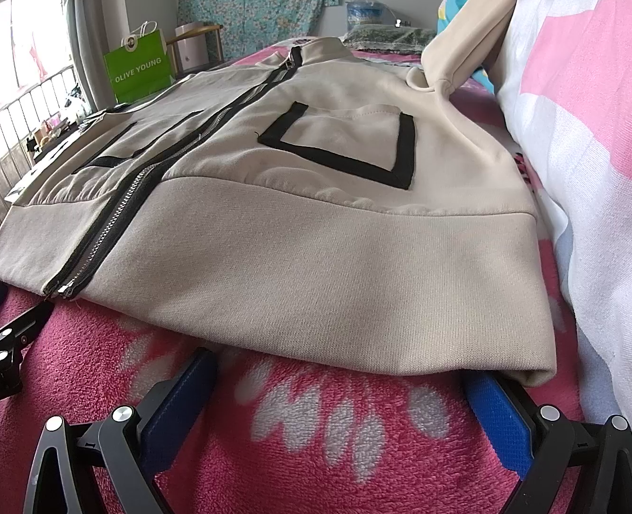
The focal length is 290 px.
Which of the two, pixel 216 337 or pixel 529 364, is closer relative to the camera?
pixel 529 364

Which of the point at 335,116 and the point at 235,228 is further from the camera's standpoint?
the point at 335,116

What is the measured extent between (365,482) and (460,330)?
56 millimetres

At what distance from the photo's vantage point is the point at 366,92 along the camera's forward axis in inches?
11.06

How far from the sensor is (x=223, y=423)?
8.3 cm

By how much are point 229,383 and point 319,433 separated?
3.6 centimetres

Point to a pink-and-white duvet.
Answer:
(614, 198)

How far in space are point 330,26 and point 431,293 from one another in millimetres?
2241

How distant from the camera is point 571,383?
74mm

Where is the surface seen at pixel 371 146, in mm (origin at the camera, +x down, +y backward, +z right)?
(-76, -188, 37)

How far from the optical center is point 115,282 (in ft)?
0.319

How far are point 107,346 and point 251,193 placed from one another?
9.3 cm

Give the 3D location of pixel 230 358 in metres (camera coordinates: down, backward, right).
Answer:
(0.036, -0.099, -0.031)

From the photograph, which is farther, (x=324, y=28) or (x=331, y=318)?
(x=324, y=28)

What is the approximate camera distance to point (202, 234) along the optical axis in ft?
0.368

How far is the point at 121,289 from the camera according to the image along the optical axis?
0.095 meters

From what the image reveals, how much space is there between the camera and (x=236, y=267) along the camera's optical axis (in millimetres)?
103

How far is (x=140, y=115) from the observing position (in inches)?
13.91
